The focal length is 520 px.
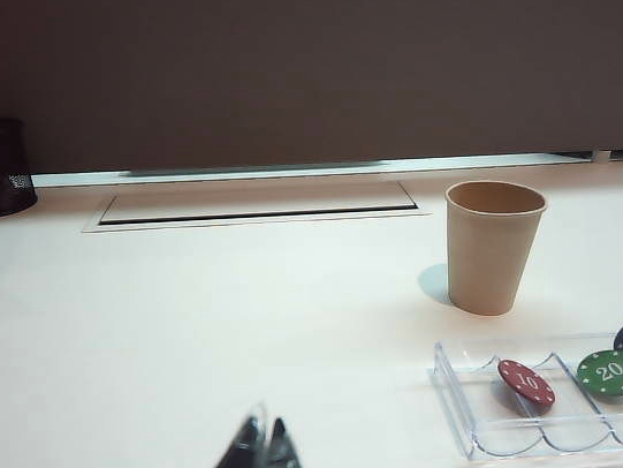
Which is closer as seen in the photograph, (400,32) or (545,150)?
(400,32)

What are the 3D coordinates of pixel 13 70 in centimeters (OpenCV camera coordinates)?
(-34.9, -19.1, 61.5)

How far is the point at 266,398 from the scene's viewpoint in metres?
0.34

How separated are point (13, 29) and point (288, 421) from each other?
0.55 metres

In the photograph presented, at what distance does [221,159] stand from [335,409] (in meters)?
0.44

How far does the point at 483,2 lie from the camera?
0.64 meters

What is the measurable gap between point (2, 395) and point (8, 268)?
0.19 m

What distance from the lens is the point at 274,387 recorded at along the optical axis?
0.35 meters

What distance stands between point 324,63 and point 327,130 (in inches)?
3.37

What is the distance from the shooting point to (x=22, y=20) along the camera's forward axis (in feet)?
1.94

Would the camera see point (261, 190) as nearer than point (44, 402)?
No

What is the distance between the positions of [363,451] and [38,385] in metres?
0.22

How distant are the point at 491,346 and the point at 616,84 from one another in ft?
1.68

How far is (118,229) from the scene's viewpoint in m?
0.57

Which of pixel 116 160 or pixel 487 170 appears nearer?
pixel 116 160

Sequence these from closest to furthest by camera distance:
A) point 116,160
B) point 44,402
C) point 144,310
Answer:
point 44,402 < point 144,310 < point 116,160

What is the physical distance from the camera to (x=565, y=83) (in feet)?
2.29

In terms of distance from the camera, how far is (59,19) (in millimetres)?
595

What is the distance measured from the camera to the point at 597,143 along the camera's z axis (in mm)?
743

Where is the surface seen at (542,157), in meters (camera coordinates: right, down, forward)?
(0.349, -0.116, 0.790)

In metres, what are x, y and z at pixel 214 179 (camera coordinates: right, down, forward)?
(-0.134, -0.076, 0.723)

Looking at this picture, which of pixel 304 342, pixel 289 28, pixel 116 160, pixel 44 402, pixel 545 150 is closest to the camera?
pixel 44 402

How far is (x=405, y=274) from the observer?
0.48 meters
